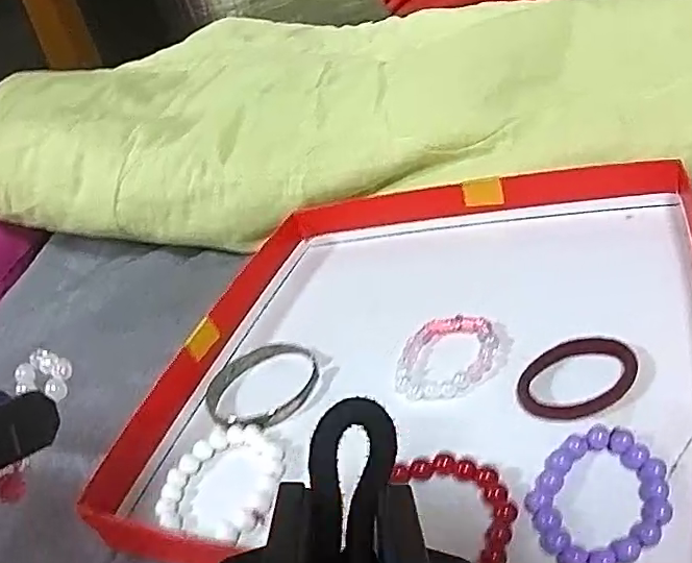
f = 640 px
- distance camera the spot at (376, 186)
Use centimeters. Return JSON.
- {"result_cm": 44.3}
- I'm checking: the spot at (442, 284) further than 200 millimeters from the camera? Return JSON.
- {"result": true}
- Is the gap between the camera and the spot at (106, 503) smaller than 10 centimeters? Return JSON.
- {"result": false}
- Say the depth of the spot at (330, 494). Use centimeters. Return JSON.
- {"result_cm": 12.1}
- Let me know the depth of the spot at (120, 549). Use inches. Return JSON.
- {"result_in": 10.2}
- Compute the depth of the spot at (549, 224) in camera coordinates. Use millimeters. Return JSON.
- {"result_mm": 367}
